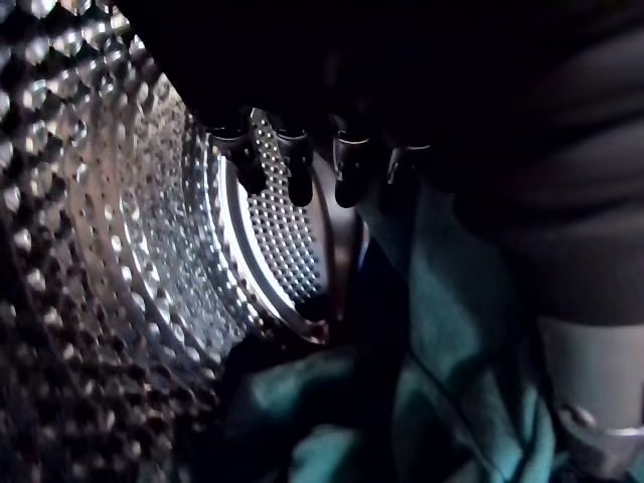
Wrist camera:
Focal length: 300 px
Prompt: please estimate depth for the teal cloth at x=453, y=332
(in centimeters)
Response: 7.3

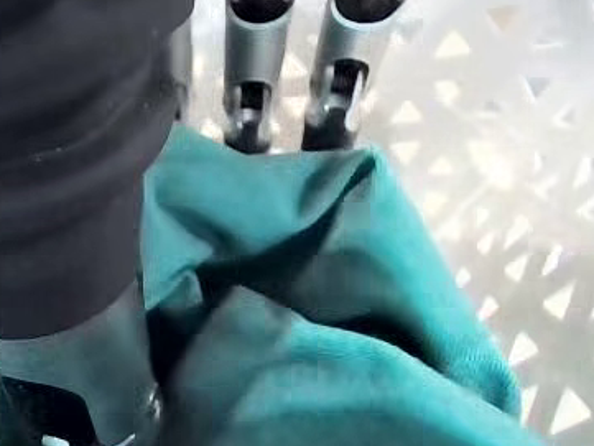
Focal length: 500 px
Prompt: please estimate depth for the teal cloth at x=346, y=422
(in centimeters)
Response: 7.9

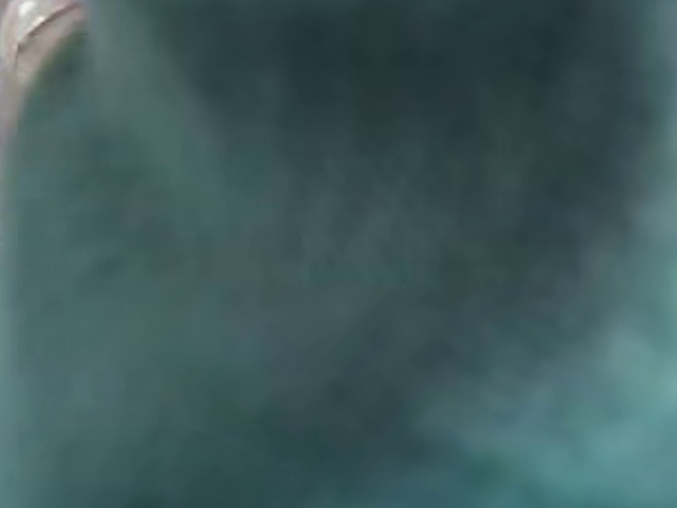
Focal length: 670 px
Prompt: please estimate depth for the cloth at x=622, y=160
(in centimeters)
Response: 5.6

